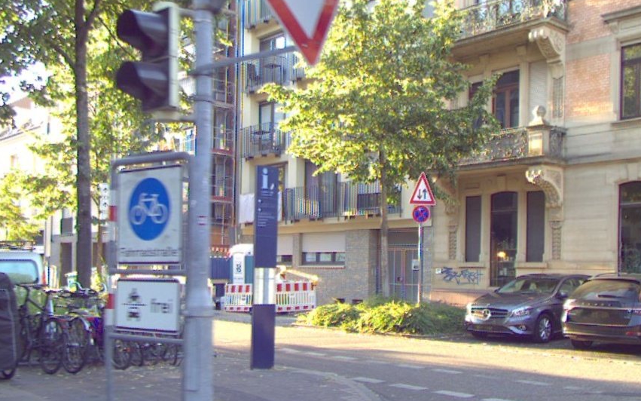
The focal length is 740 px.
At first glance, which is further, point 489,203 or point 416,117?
point 489,203

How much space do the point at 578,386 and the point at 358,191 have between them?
19005 mm

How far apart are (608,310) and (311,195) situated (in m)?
17.6

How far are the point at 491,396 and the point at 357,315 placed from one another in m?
9.59

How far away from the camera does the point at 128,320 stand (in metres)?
4.52

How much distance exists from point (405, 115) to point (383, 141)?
6.11 ft

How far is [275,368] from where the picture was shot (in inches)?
399

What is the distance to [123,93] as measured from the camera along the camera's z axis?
416cm

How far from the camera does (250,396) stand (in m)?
7.94

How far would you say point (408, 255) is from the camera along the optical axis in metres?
26.8

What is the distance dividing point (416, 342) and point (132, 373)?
756 cm

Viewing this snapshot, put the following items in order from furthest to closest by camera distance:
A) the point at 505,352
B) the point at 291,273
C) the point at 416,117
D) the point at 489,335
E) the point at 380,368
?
the point at 291,273 > the point at 416,117 > the point at 489,335 > the point at 505,352 > the point at 380,368

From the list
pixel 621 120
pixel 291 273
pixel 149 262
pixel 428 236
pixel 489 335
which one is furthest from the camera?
pixel 291 273

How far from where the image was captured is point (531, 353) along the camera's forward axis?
45.5 feet

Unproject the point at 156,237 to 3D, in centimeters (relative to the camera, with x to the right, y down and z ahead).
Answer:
(-102, 22, 449)

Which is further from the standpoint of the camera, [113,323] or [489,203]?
[489,203]

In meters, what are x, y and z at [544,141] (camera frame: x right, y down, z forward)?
(6.29, -1.55, 22.09)

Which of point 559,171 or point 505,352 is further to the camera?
point 559,171

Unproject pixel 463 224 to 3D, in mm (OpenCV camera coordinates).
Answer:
(4612, 800, 24971)

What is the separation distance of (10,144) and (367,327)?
42.2m

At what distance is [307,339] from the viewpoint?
15.1m

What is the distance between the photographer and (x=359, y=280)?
27.8 meters

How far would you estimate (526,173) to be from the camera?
71.6 feet
